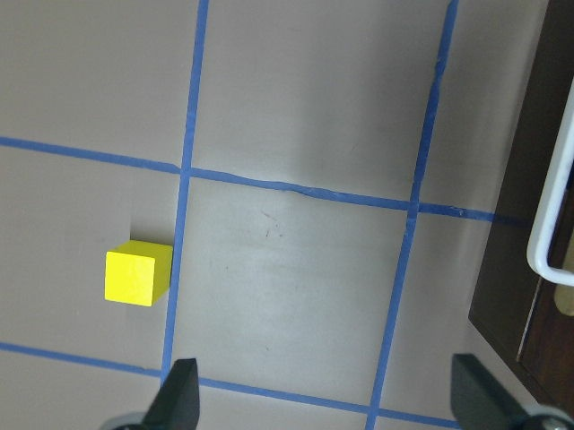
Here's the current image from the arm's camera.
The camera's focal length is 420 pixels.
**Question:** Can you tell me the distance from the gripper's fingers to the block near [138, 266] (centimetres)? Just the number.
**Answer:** 29.6

